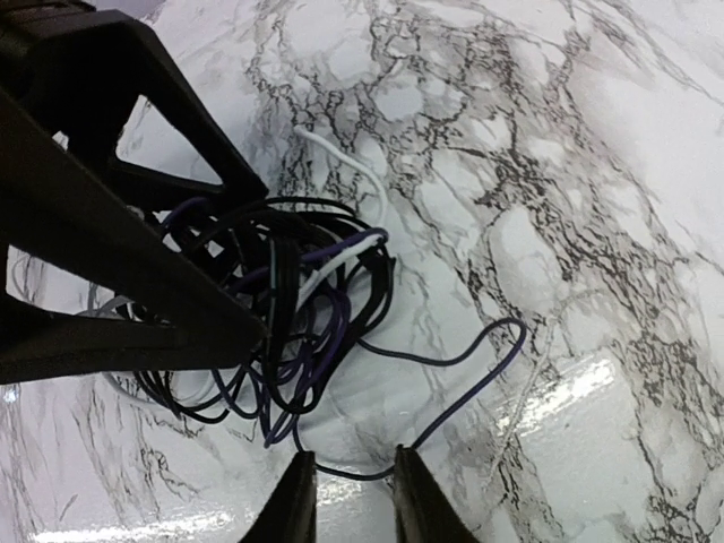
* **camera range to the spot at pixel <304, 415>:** 13 cm
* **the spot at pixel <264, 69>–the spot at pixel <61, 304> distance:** 18 cm
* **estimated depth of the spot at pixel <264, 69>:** 20 cm
